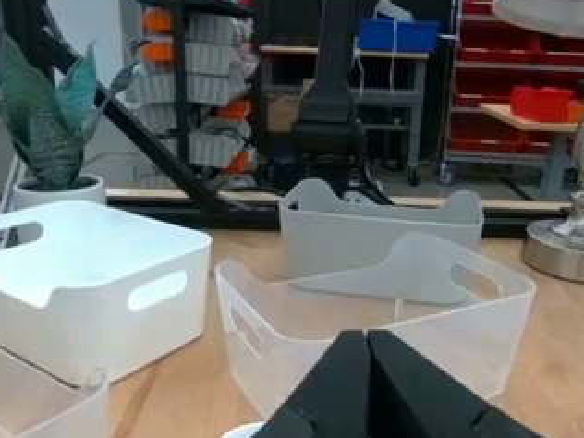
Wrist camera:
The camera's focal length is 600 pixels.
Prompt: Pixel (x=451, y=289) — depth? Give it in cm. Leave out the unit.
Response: 52.2

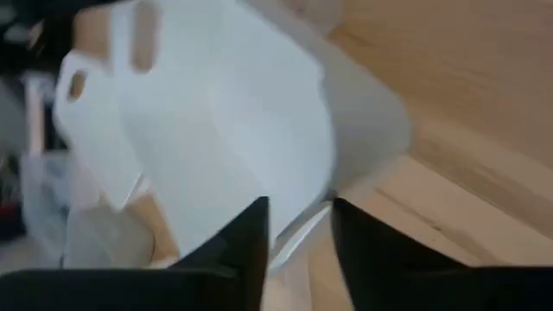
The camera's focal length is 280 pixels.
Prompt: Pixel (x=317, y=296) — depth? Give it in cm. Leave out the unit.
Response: 35.2

